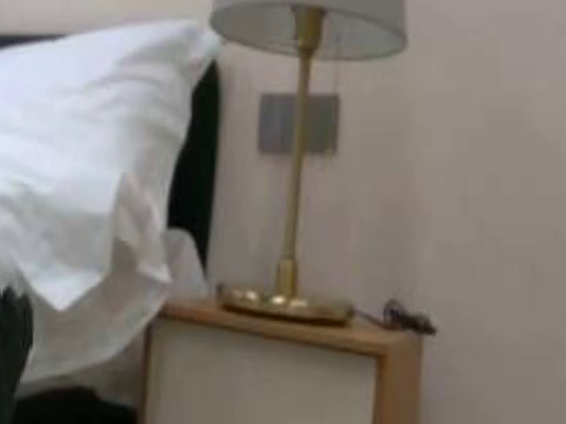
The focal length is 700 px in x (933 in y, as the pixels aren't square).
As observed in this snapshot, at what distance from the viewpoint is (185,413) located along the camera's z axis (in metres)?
1.046

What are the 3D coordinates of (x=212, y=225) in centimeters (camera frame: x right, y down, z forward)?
(-15.4, 2.6, 151.5)

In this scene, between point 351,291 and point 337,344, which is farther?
point 351,291

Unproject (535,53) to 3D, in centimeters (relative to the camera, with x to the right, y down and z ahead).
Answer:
(45.5, -21.0, 130.6)

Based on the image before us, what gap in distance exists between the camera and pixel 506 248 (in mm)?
1296

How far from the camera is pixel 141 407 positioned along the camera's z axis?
3.520 feet

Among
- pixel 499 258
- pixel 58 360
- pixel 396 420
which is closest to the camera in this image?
pixel 58 360

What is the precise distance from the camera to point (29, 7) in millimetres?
1725

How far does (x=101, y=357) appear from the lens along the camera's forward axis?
38.11 inches

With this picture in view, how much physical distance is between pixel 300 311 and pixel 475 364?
41.7cm

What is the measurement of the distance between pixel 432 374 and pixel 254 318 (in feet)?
1.441

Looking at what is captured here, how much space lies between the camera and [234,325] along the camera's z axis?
1027 mm

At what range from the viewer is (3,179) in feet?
2.941

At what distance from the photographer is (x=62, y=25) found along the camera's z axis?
1.686 m

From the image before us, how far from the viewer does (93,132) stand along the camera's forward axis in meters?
1.287

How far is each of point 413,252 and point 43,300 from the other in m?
0.743

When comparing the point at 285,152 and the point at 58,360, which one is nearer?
the point at 58,360

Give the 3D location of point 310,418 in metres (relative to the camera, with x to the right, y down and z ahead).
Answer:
(0.038, 0.225, 0.983)

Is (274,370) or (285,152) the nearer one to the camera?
(274,370)

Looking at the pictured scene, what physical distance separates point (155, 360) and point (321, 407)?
272 millimetres

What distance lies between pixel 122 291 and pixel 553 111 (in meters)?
0.809

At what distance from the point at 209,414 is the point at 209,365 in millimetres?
56

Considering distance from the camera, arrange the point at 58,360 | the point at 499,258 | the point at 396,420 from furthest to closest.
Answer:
the point at 499,258 > the point at 396,420 > the point at 58,360
